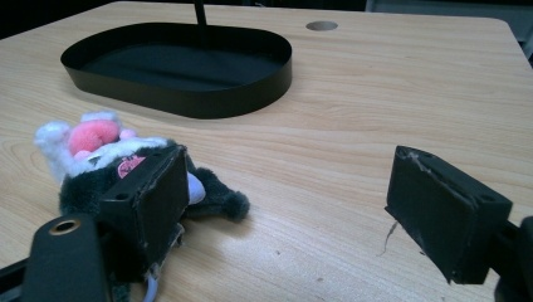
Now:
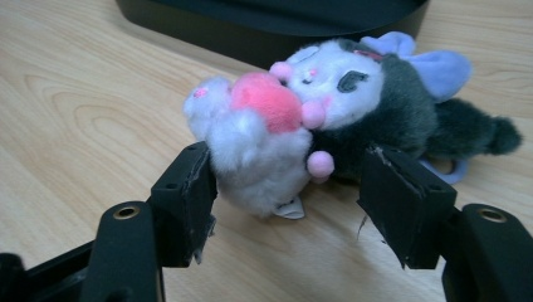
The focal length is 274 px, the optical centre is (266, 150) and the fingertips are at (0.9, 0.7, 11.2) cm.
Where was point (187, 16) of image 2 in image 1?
[126, 84]
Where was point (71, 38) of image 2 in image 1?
[29, 104]
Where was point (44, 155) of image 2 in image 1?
[3, 187]
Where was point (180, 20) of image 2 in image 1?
[121, 87]
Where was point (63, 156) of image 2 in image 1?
[20, 186]
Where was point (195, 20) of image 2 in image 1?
[132, 86]
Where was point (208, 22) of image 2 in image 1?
[141, 86]
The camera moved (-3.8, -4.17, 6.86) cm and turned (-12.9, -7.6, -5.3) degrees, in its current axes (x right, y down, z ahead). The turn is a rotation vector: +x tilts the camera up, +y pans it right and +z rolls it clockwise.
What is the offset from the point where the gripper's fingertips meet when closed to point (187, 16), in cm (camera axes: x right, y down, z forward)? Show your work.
Match in image 1: (126, 84)
Lens distortion: small
Without the rotation = (126, 84) rotated by (12.9, 7.6, 5.3) degrees = (169, 8)
Shift in x = 169 - 187 = -18 px
Pixels from centre = 169 - 266 = -97 px
Depth = (focal length * move right - pixels from centre * move ahead) / shift = (274 * (-3.8) - (-97) * 6.86) / (-18) = (-1041.2 - (-665.42)) / (-18) = -375.78 / (-18) = 20.9 cm
Right of the camera = (x - centre x) * depth / focal length = (187 - 266) * 20.9 / 274 = -6.0 cm
Down from the camera = (y - centre y) * depth / focal length = (16 - 150) * 20.9 / 274 = -10.2 cm
Offset = (right, down, depth) - fingertips = (-6.0, -10.2, 20.9) - (0.9, 0.7, 11.2) = (-6.9, -10.9, 9.7) cm
Would the fingertips close on that exact spot? no
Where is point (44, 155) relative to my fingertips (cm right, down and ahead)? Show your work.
Match in image 1: (3, 187)
Lens distortion: small
Without the rotation = (3, 187) rotated by (12.9, 7.6, 5.3) degrees = (65, 104)
Shift in y = 104 - 155 = -51 px
Pixels from centre = 104 - 150 = -46 px
Depth = (focal length * move down - pixels from centre * move ahead) / shift = (274 * (-4.17) - (-46) * 6.86) / (-51) = (-1142.58 - (-315.56)) / (-51) = -827.02 / (-51) = 16.2 cm
Right of the camera = (x - centre x) * depth / focal length = (44 - 266) * 16.2 / 274 = -13.1 cm
Down from the camera = (y - centre y) * depth / focal length = (155 - 150) * 16.2 / 274 = 0.3 cm
Offset = (right, down, depth) - fingertips = (-13.1, 0.3, 16.2) - (0.9, 0.7, 11.2) = (-14.0, -0.4, 5.0) cm
Would the fingertips close on that exact spot? no
